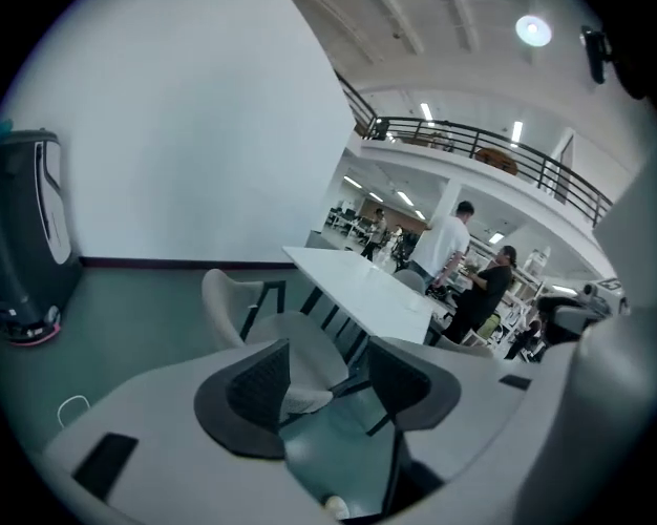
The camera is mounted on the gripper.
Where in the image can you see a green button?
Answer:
Green button not found.
Check whether the distance from the camera to point (339, 258) exceeds 41 centimetres. True or false?
Answer:
True.
Locate any table with one point.
Answer:
(359, 289)
